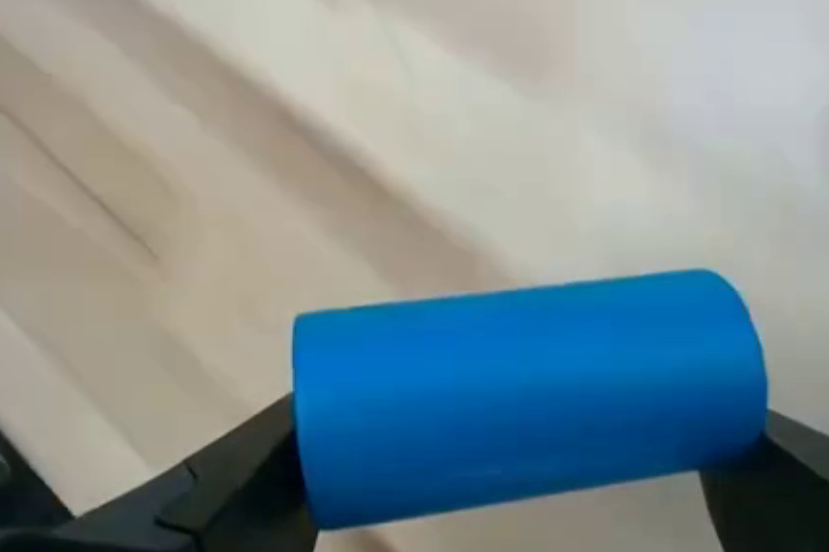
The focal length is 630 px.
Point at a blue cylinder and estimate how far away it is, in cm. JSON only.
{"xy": [504, 396], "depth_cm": 8.1}
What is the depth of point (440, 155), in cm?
18.1
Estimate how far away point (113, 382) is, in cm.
23.5
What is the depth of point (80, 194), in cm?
23.2
